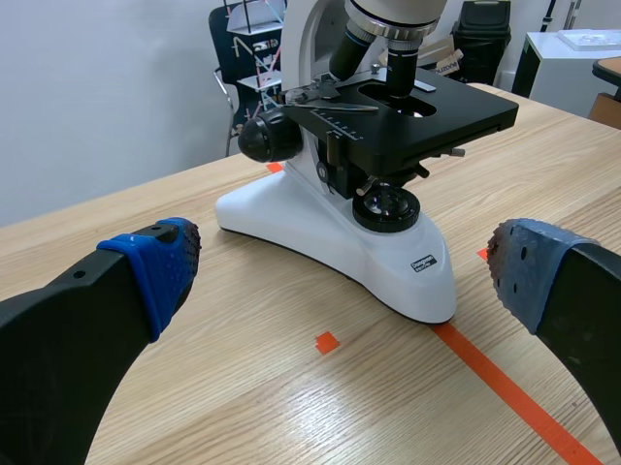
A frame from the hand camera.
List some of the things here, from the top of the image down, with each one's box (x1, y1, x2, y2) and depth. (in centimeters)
white microscope: [215, 0, 517, 324]; 27.4 cm
black trash bin: [449, 0, 511, 84]; 207.5 cm
black chair: [210, 1, 281, 156]; 123.3 cm
orange tape: [433, 324, 602, 465]; 27.7 cm
orange tape: [316, 331, 341, 355]; 34.7 cm

